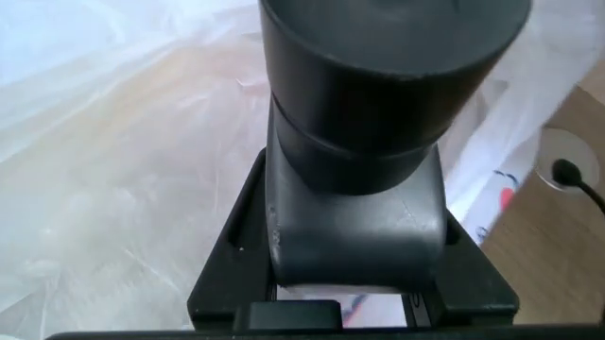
1. Check whether the distance from the camera to the spot at (87,157) exceeds 10 cm. (yes/no)
Yes.
2. How far apart are the spot at (383,158) and the spot at (333,236) in real space, point to point in centimetres? Round it. Digits only.
2
3. Need depth of the spot at (79,119) from the camera. Give it in centimetres. Round it. Digits only.
19
